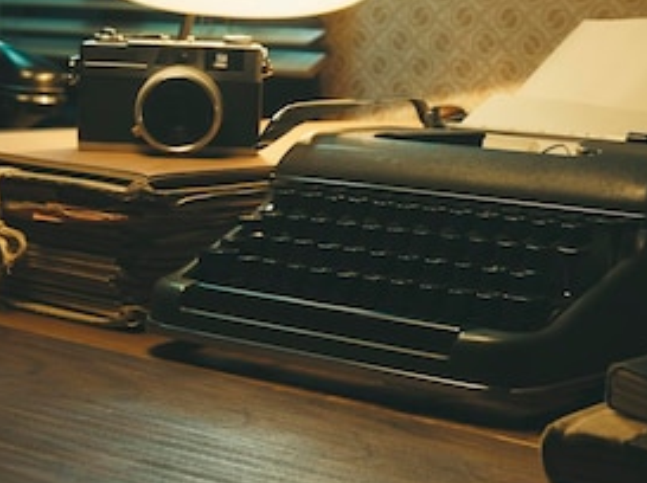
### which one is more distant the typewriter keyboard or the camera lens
The camera lens.

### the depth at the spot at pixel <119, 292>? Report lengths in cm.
136 centimetres.

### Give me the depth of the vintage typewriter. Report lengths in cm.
122 centimetres.

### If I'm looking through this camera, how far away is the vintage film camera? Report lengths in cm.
147 centimetres.

